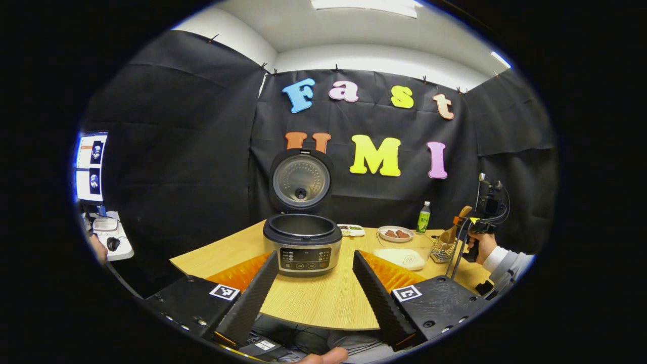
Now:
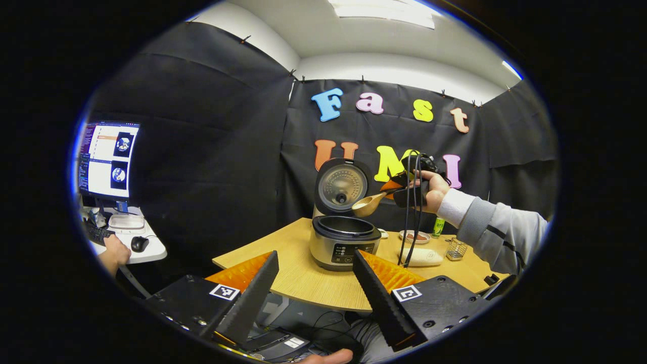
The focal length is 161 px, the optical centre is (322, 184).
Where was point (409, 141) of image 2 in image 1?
[388, 129]
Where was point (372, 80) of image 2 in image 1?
[347, 68]
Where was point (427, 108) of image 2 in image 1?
[407, 94]
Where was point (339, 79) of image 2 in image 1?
[312, 69]
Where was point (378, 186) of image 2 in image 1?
[354, 178]
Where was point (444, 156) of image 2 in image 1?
[427, 144]
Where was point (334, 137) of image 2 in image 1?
[305, 128]
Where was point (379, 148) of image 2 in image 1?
[354, 138]
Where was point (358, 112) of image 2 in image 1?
[331, 101]
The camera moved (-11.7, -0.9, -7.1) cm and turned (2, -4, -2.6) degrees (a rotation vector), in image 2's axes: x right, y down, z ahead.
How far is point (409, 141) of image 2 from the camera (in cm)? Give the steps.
In image 1: (388, 129)
Lens distortion: too large to triangulate
Estimated depth ≈ 108.5 cm
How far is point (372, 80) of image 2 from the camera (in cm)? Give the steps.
In image 1: (347, 68)
Lens distortion: too large to triangulate
Estimated depth ≈ 113.4 cm
